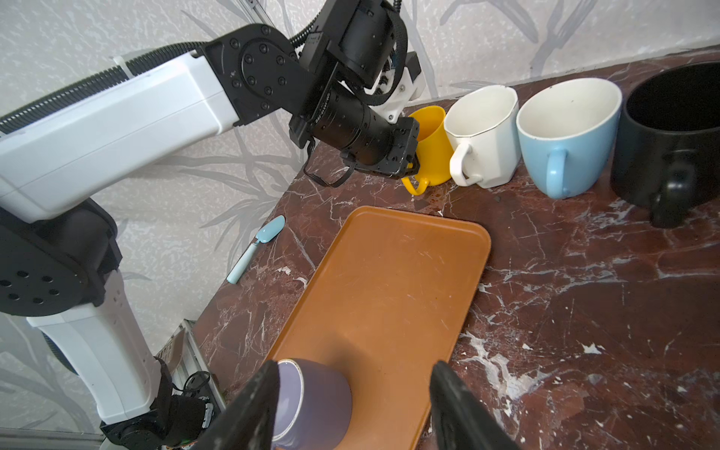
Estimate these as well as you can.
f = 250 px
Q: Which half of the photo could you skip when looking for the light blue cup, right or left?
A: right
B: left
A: B: left
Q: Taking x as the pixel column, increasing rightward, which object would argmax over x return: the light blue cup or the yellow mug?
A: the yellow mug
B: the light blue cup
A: B: the light blue cup
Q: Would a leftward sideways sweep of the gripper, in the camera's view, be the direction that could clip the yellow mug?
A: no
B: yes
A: A: no
